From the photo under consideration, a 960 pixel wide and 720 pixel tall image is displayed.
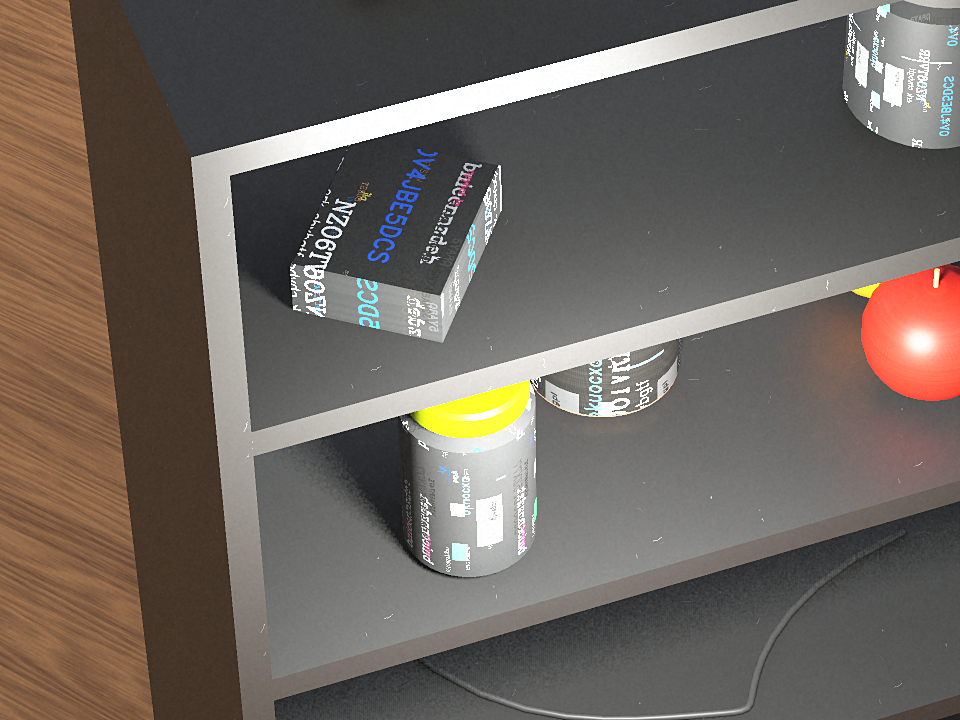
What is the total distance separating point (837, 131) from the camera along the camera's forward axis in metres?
1.822

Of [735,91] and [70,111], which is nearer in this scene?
[735,91]

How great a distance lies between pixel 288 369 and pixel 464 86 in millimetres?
180

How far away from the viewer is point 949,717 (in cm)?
221.2

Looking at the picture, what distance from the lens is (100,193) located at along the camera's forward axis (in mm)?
1827

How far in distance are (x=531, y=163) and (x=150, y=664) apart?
411 mm

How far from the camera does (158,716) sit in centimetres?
210.7

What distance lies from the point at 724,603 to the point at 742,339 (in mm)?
165

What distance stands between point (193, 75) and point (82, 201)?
91.4cm

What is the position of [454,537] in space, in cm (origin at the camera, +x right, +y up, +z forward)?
(-1.1, -7.9, 183.3)

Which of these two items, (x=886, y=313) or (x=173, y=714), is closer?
(x=886, y=313)

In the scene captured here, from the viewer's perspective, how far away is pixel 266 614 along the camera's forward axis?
178.7 centimetres

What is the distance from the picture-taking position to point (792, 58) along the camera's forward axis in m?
1.855

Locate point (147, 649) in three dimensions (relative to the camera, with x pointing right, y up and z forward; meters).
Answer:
(-0.168, -0.146, 2.080)

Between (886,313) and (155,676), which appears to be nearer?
(886,313)

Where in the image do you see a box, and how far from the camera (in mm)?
(396,239), 1739 mm

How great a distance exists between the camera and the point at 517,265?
1767 mm

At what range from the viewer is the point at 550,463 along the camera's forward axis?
6.255ft
